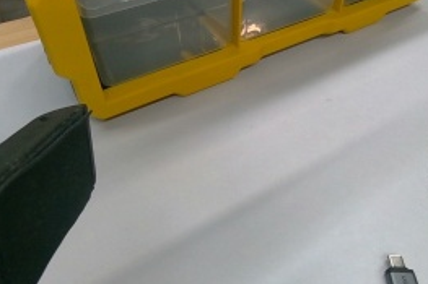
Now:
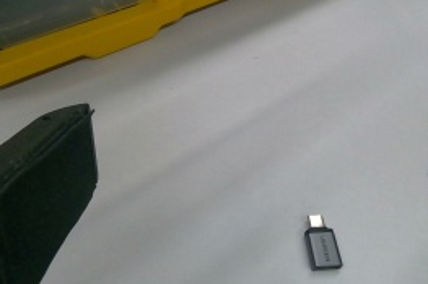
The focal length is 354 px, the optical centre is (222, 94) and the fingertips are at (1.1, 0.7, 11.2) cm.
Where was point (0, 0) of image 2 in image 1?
[117, 47]
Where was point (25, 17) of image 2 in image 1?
[132, 60]
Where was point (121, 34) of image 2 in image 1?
[207, 76]
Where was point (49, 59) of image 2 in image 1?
[148, 96]
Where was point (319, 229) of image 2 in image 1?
[400, 269]
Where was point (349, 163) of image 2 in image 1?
[425, 206]
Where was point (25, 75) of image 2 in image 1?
[127, 109]
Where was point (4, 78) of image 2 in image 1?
[111, 111]
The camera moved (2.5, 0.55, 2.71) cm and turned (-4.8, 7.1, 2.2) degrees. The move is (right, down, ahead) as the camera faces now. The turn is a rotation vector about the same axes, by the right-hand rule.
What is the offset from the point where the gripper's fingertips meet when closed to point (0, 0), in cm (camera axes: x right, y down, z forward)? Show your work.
Match in image 1: (117, 47)
Lens distortion: small
Corrected for the turn = (117, 47) rotated by (4.8, -7.1, -2.2) degrees = (63, 19)
Shift in x = 63 − 0 = 63 px
Pixels from centre = 63 − 222 = -159 px
Depth = (focal length × move right − pixels from centre × move ahead) ÷ shift = (354 × 2.5 − (-159) × 2.71) ÷ 63 = (885 − (-430.89)) ÷ 63 = 1315.89 ÷ 63 = 20.9 cm
Right of the camera ≈ -13.2 cm
Down from the camera ≈ -5.7 cm
From the fingertips = (right, down, depth) − fingertips = (-13.2, -5.7, 20.9) − (1.1, 0.7, 11.2) = (-14.3, -6.4, 9.7) cm
Between the fingers? no
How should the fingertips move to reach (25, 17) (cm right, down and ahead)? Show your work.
Match in image 1: (132, 60)
Lens distortion: small
Corrected for the turn = (132, 60) rotated by (4.8, -7.1, -2.2) degrees = (80, 32)
Shift in x = 80 − 25 = 55 px
Pixels from centre = 80 − 222 = -142 px
Depth = (focal length × move right − pixels from centre × move ahead) ÷ shift = (354 × 2.5 − (-142) × 2.71) ÷ 55 = (885 − (-384.82)) ÷ 55 = 1269.82 ÷ 55 = 23.1 cm
Right of the camera ≈ -13.0 cm
Down from the camera ≈ -5.2 cm
From the fingertips = (right, down, depth) − fingertips = (-13.0, -5.2, 23.1) − (1.1, 0.7, 11.2) = (-14.1, -5.9, 11.9) cm
Between the fingers? no
